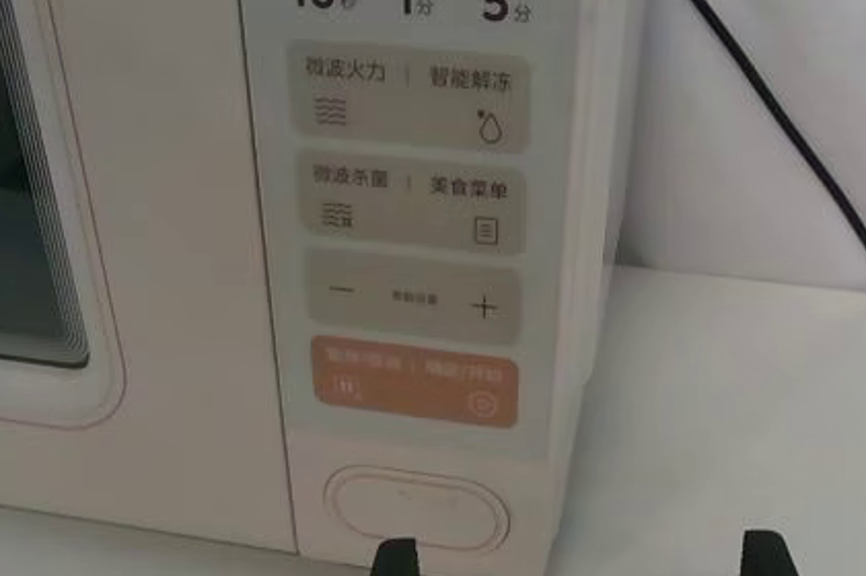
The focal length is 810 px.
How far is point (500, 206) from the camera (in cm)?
19.4
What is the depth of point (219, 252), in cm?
21.2
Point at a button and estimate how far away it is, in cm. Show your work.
Position in the image: (416, 511)
Edge pixels: (326, 496), (509, 522)
Size in pixels = √((509 − 326)² + (522 − 496)²) = 185 px
Real size ≈ 5.6 cm
Distance from the camera = focal length × real size / size in pixels = 810 × 5.6 / 185 = 24.5 cm
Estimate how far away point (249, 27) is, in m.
0.18
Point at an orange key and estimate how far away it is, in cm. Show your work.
Position in the image: (416, 383)
Edge pixels: (312, 368), (516, 395)
Size in pixels = √((516 − 312)² + (395 − 368)²) = 206 px
Real size ≈ 5.7 cm
Distance from the camera = focal length × real size / size in pixels = 810 × 5.7 / 206 = 22.4 cm
